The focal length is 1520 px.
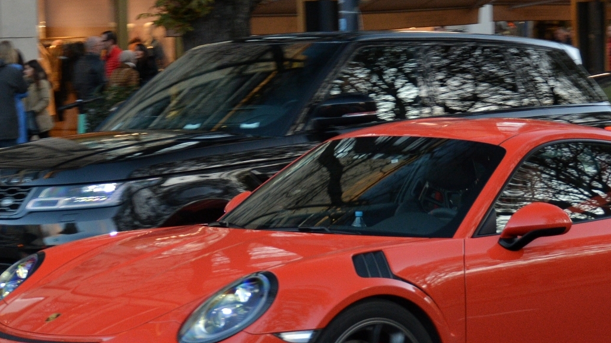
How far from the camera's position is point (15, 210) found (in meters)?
7.86

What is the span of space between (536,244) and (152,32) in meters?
19.5

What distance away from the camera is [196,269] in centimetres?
549

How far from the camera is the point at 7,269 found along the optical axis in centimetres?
695

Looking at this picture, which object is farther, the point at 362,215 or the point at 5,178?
the point at 5,178

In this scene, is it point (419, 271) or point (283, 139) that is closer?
point (419, 271)

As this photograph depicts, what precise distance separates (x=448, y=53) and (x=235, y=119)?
58.0 inches

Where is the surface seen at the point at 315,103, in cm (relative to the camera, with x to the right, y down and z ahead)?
(6, -38, 864)

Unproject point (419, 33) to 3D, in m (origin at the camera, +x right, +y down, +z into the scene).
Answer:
(0.69, -0.84, 9.32)

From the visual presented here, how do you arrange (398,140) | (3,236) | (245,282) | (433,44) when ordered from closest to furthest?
(245,282) → (398,140) → (3,236) → (433,44)

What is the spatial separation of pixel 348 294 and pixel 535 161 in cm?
128

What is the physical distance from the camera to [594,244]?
6.04 meters

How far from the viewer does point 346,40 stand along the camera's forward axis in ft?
29.6

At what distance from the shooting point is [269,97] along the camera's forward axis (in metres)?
8.78

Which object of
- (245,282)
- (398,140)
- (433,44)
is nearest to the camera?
(245,282)

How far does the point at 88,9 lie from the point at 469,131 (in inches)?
745

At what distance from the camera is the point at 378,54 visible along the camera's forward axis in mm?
9012

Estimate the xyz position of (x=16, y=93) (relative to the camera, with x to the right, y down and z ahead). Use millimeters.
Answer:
(-2728, -739, 14318)

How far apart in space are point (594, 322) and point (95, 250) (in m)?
2.00

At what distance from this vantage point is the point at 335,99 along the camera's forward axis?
829 centimetres

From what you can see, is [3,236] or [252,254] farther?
[3,236]

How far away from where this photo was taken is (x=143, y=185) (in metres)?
7.88

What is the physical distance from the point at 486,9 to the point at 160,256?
20739mm
